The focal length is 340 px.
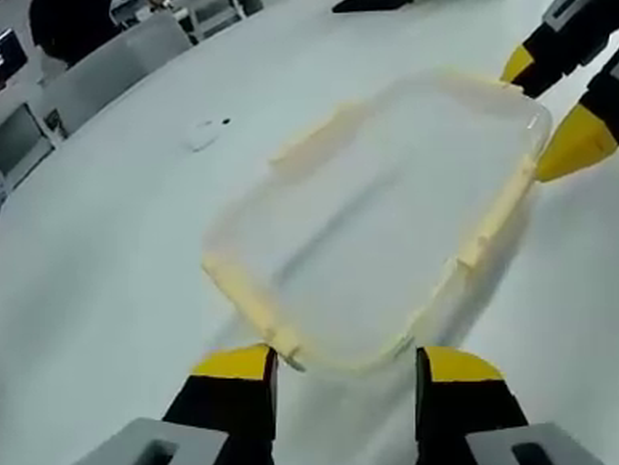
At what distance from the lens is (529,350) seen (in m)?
0.134

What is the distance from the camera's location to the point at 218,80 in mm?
512

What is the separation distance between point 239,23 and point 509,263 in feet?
3.217

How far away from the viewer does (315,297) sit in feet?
0.580

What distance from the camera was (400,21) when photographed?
18.41 inches

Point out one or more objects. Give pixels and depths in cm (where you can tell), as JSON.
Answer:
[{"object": "clear plastic container", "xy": [377, 214]}, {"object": "white table", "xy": [97, 276], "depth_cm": 28.4}, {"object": "black phone", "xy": [369, 0], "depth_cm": 58.0}]

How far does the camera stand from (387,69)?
0.356m

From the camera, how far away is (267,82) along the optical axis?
436 mm

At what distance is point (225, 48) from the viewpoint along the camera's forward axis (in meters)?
0.666

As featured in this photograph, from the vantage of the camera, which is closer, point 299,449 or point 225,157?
point 299,449

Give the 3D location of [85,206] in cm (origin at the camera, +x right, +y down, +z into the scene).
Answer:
(-30.9, -2.6, 39.3)

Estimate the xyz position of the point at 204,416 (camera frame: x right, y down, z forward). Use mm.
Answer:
(-26, 45, 71)

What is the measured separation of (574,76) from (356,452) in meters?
0.388

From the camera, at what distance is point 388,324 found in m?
0.155

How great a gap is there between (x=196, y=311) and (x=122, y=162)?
32.4 centimetres

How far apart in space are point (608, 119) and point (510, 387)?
5.22 inches

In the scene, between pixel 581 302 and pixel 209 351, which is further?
pixel 209 351
